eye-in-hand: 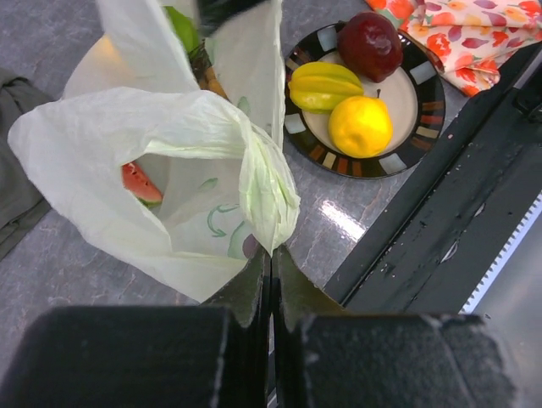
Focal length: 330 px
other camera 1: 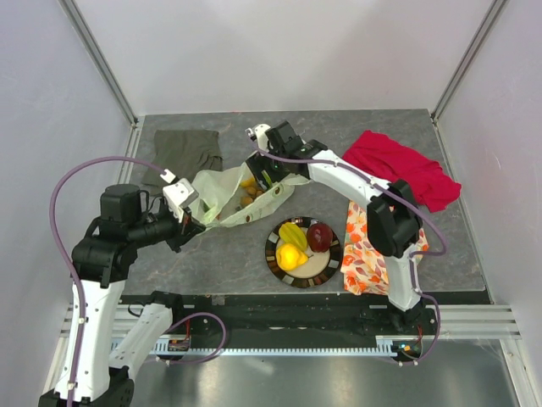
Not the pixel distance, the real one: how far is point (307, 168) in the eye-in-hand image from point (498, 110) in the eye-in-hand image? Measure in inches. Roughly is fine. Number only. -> 11
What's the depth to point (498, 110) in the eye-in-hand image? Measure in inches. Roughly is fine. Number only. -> 18
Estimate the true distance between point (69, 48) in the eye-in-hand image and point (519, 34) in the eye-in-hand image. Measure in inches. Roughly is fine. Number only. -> 25
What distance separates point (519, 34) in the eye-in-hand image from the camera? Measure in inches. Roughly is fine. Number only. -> 18
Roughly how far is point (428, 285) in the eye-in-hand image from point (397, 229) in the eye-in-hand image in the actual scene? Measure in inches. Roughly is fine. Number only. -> 3
